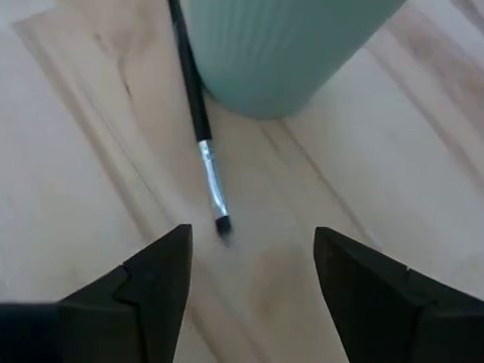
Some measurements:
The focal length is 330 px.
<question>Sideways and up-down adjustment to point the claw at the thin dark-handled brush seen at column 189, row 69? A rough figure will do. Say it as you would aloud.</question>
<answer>Left by one inch; up by two inches.</answer>
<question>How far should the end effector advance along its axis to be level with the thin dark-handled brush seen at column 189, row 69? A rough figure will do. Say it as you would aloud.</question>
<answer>Two inches.</answer>
